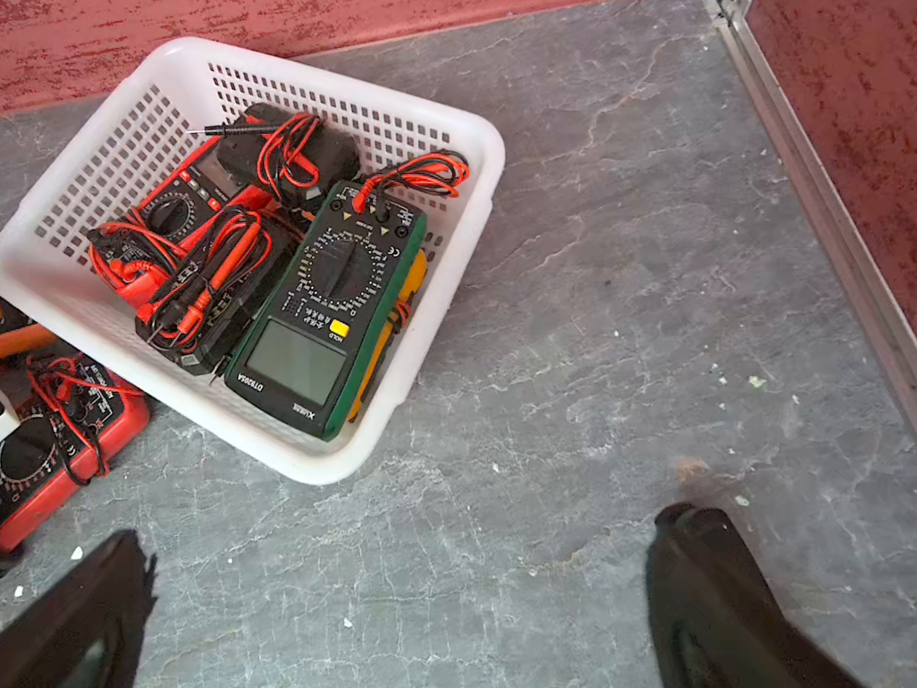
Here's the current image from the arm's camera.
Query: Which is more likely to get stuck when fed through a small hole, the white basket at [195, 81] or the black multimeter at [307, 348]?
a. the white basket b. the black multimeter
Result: a
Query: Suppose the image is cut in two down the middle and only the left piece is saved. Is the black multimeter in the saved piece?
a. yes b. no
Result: a
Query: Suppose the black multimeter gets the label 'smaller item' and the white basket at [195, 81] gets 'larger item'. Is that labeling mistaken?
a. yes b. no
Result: b
